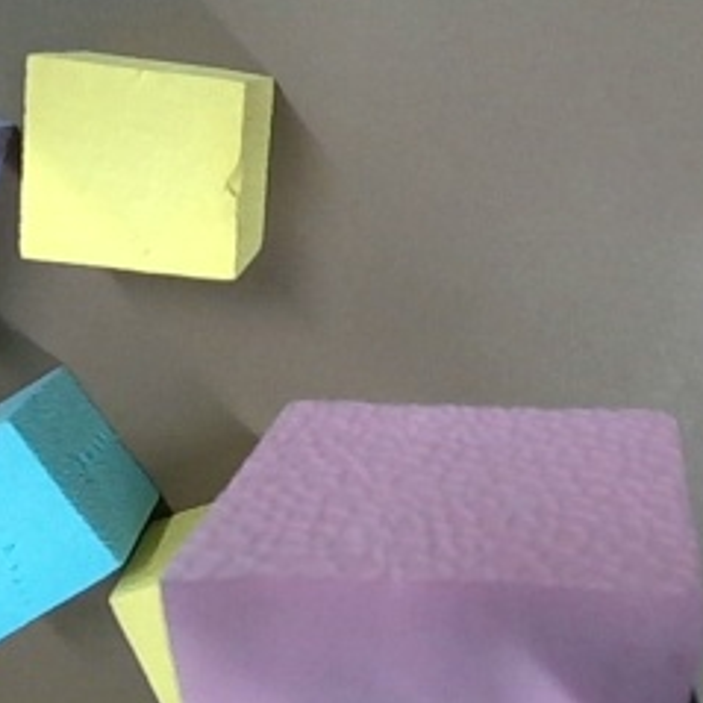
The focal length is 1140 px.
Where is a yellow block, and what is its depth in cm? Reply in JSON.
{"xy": [142, 148], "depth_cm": 32.6}
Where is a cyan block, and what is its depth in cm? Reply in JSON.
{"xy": [30, 501], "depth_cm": 34.9}
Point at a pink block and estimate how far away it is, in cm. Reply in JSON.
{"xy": [436, 610], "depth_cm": 11.8}
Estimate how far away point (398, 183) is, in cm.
39.4
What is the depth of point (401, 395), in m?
0.41
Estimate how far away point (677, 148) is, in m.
0.40
